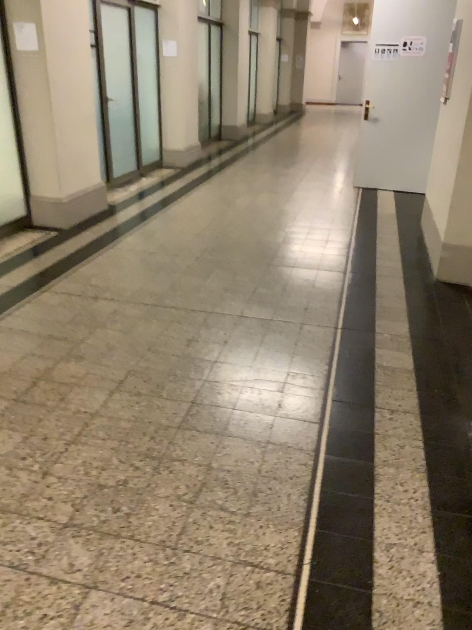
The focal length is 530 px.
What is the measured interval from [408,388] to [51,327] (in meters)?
2.08

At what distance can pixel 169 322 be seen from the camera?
328cm

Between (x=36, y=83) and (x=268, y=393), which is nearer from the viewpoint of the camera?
(x=268, y=393)

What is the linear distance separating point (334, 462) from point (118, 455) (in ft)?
2.91

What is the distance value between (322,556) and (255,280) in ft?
7.96

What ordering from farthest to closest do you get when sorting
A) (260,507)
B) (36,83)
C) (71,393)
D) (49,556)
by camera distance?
1. (36,83)
2. (71,393)
3. (260,507)
4. (49,556)

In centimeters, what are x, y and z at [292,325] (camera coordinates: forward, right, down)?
(327, 36, 10)

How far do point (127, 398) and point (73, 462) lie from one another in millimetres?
476

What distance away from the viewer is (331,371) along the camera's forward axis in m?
2.78

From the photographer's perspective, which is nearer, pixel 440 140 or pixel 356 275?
pixel 356 275

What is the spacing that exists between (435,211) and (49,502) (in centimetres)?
382

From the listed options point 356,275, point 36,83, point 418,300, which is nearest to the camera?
point 418,300

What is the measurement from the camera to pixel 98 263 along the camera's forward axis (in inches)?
167

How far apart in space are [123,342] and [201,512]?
1372mm

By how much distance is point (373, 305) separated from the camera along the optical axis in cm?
358

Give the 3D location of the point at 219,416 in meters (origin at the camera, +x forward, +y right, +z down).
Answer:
(2.43, -0.07, 0.50)

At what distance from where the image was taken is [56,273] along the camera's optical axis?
403 centimetres

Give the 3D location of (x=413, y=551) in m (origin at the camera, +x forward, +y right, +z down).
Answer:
(1.76, 0.60, 0.81)

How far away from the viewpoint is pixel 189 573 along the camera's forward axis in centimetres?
167

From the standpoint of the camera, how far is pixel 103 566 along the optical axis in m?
1.69

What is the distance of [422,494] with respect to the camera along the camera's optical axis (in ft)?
6.53

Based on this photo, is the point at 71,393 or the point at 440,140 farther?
the point at 440,140

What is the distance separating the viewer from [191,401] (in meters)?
2.53
